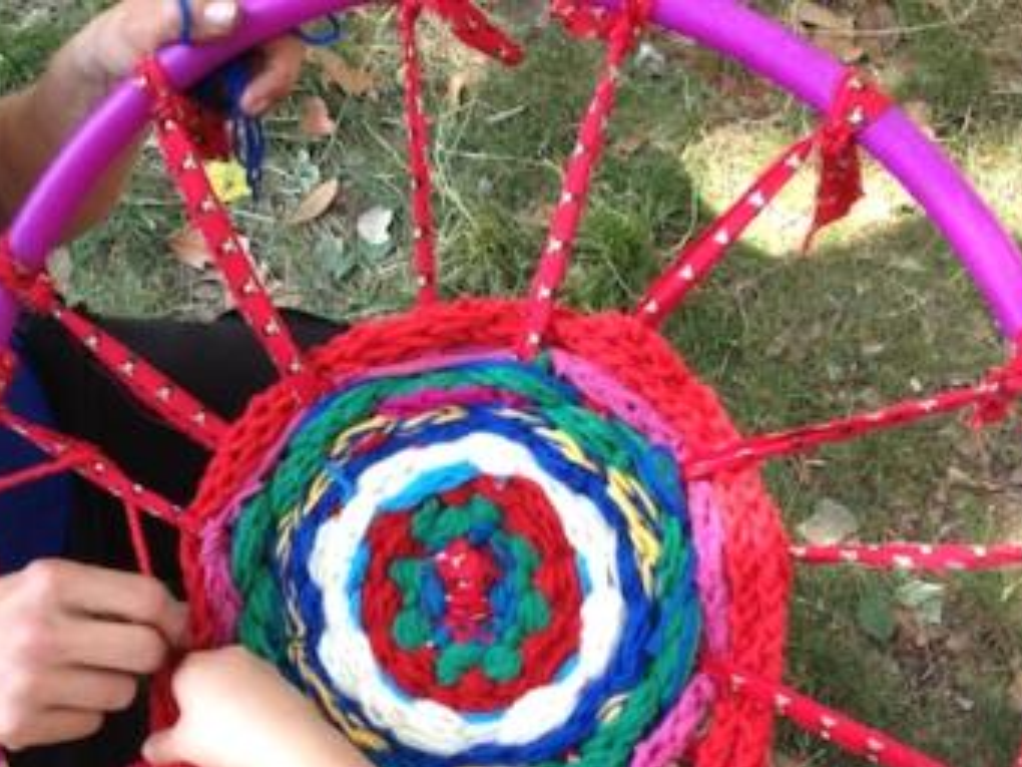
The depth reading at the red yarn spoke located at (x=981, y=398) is 113.6 cm.
